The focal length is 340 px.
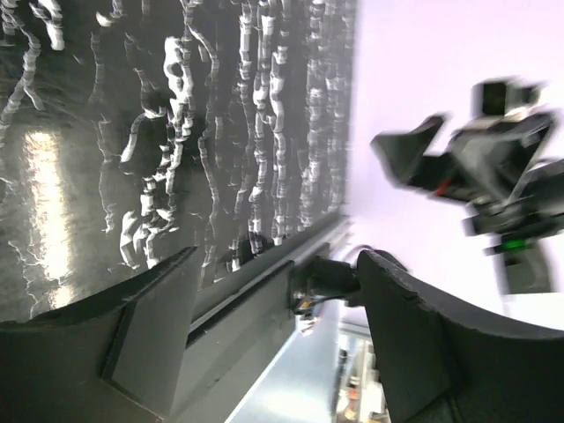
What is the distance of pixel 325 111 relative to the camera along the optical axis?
0.589m

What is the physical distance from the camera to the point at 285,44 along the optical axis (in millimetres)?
411

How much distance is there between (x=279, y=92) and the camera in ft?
1.347

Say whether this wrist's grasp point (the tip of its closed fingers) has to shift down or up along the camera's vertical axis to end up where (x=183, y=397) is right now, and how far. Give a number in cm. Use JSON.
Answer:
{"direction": "down", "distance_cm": 13.9}

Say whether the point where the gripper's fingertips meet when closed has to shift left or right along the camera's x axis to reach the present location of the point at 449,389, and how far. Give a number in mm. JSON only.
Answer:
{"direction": "right", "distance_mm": 37}

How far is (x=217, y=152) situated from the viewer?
305mm

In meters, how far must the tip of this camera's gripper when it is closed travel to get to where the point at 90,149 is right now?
0.127

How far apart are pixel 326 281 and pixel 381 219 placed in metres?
0.346

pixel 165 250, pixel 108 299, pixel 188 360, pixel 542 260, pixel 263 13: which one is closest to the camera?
pixel 108 299

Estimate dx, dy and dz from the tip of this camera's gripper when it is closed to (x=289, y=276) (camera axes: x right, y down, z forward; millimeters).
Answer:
(11, 70, 352)

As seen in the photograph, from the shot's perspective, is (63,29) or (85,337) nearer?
(85,337)

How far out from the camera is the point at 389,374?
0.361 feet

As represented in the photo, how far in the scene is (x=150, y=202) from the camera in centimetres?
23.7

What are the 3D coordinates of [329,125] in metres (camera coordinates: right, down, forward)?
(0.082, -0.160, 0.615)

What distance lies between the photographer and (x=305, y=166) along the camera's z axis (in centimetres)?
52.5

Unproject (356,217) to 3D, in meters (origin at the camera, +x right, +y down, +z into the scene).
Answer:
(0.182, 0.006, 0.858)

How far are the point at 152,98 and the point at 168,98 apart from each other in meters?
0.017

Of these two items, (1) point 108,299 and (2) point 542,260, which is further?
(2) point 542,260

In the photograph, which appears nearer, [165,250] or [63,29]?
[63,29]

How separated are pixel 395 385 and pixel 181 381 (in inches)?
9.39

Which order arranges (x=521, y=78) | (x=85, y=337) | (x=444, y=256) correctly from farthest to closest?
(x=444, y=256) > (x=521, y=78) > (x=85, y=337)

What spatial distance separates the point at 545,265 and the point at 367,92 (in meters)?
0.532

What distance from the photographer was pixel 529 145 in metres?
0.311

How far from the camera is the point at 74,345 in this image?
0.201 feet

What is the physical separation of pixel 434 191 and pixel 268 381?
33.3 cm

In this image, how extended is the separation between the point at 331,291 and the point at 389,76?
0.510 meters

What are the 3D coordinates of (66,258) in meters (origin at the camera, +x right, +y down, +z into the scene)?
(-0.118, 0.024, 0.184)
